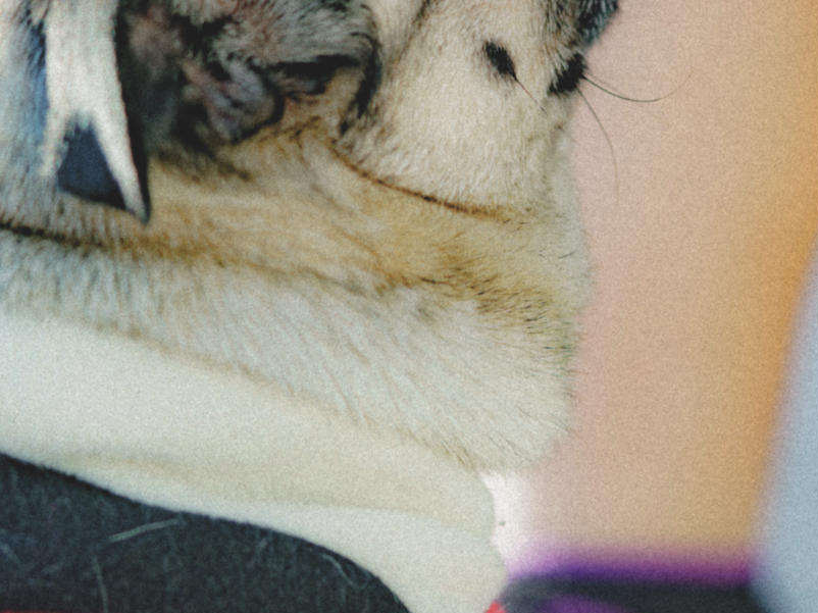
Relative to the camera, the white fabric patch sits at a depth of 47.5 centimeters.
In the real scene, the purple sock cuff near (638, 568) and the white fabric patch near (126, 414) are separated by 22.3 centimeters, point to point.
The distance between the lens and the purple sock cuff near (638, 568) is 65.4 centimeters.
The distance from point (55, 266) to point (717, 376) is 24.0 centimeters.
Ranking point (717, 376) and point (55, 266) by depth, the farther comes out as point (717, 376).
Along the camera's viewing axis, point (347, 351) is 52.0 centimeters out.
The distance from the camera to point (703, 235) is 67.2 centimeters.
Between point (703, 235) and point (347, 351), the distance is 17.9 centimeters.
